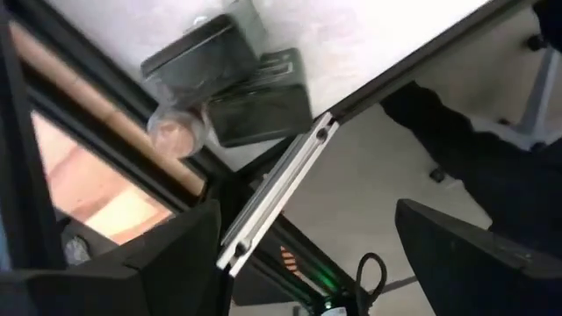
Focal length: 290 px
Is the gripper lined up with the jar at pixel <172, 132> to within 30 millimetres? Nope
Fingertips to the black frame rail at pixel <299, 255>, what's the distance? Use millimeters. 245
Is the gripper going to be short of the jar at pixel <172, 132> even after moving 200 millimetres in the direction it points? Nope
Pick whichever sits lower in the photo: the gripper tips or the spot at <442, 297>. The spot at <442, 297>
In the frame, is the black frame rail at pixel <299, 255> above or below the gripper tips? Below
